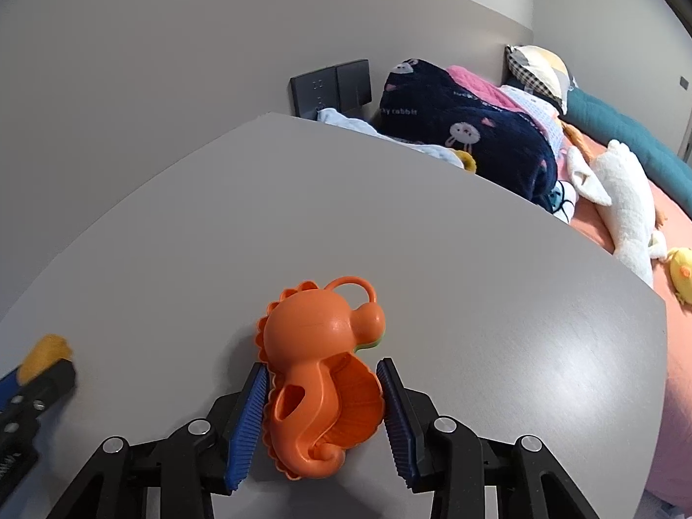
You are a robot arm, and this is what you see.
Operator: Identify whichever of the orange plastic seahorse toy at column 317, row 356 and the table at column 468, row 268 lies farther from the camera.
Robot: From the camera's viewpoint, the farther of the orange plastic seahorse toy at column 317, row 356 and the table at column 468, row 268 is the table.
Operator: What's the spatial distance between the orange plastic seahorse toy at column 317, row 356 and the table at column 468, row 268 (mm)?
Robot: A straight line from the orange plastic seahorse toy at column 317, row 356 to the table at column 468, row 268 would be 115 mm long.
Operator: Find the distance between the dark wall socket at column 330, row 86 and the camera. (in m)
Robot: The estimated depth of the dark wall socket at column 330, row 86 from the camera is 0.375 m.
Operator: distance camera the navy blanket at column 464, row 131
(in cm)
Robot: In camera coordinates, the navy blanket at column 464, row 131 has a depth of 33.6 cm.
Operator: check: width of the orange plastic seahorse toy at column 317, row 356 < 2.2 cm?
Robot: no
